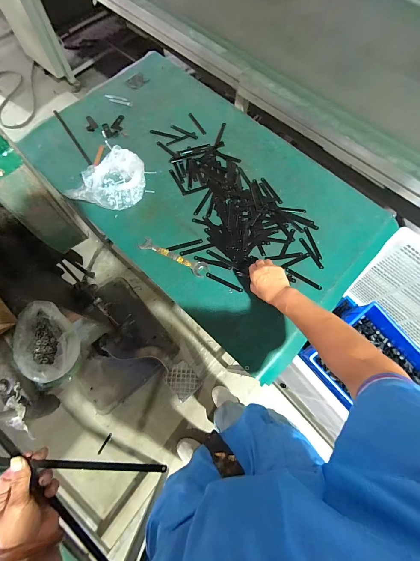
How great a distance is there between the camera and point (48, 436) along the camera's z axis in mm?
1281

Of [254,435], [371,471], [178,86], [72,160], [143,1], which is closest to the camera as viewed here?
[371,471]

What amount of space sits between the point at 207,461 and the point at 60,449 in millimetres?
1266

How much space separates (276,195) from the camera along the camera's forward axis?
76.0 cm

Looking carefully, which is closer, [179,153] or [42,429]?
[179,153]

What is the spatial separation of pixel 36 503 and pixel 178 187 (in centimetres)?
73.0

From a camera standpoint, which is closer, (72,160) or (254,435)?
(254,435)

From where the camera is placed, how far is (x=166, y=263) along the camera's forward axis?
68.3 cm

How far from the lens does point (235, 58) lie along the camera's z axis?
95.2 cm

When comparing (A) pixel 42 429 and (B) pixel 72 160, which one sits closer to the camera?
(B) pixel 72 160

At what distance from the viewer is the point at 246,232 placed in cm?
71.6

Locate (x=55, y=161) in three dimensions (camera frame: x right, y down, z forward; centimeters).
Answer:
(-47.8, -36.8, 80.1)

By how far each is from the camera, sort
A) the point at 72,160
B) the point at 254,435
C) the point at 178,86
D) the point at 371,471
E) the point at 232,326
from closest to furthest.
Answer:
the point at 371,471 < the point at 254,435 < the point at 232,326 < the point at 72,160 < the point at 178,86

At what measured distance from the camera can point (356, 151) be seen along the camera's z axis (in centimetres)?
83.5

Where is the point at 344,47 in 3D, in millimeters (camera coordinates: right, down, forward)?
(649, -1125, 1254)

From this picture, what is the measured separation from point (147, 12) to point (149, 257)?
113.0 cm

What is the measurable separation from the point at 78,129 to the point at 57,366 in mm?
748

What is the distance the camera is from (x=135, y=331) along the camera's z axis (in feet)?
4.146

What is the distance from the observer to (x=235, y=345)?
0.614 m

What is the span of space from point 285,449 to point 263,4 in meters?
1.766

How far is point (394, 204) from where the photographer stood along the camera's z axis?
0.902m

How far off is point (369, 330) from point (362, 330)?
29mm

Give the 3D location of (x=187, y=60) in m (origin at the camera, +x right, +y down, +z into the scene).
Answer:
(-0.099, -0.955, 1.126)
